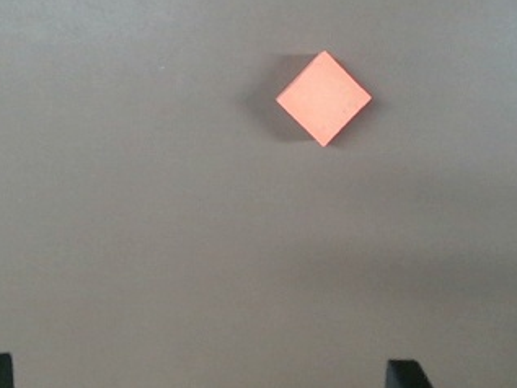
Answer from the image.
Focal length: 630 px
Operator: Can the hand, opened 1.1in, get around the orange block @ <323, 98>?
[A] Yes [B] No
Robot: B
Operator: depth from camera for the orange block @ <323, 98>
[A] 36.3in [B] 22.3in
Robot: B
